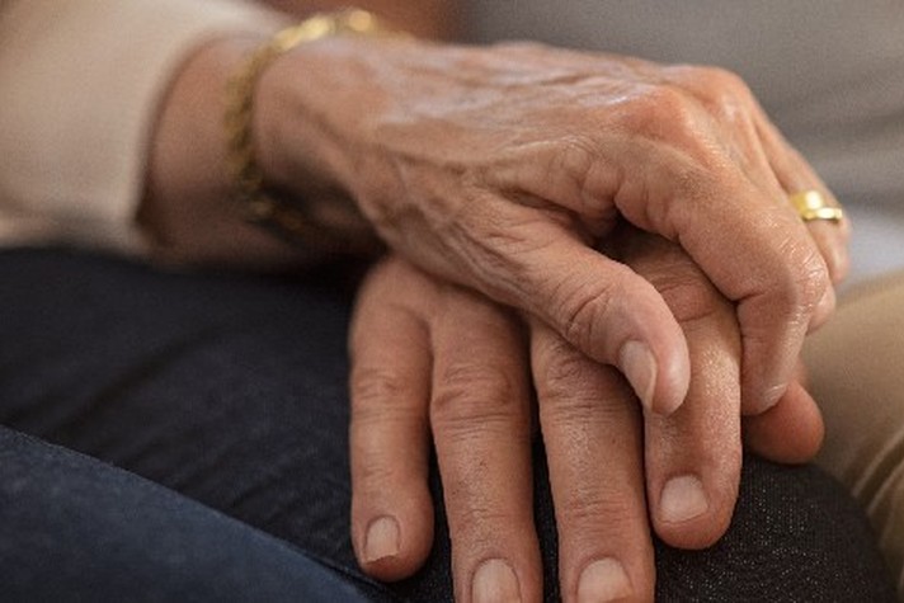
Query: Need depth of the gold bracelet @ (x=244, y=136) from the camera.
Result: 49.6 centimetres.
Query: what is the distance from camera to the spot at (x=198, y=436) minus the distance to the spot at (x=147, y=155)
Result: -8.3 centimetres.
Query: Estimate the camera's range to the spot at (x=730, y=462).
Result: 38.3 centimetres.
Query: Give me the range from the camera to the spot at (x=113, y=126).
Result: 51.8 centimetres.
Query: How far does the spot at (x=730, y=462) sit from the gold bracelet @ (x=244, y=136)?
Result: 17.2 centimetres.
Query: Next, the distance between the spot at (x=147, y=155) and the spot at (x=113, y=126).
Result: 1.1 centimetres.
